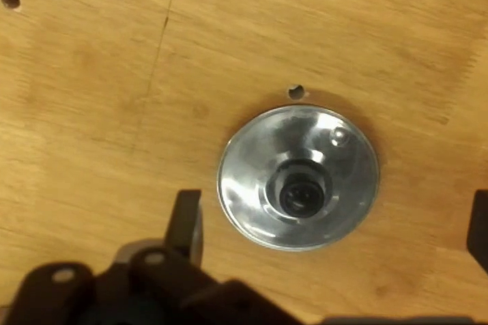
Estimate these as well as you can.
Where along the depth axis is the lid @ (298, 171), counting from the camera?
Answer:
29.4cm
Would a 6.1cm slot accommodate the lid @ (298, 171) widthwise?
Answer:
no
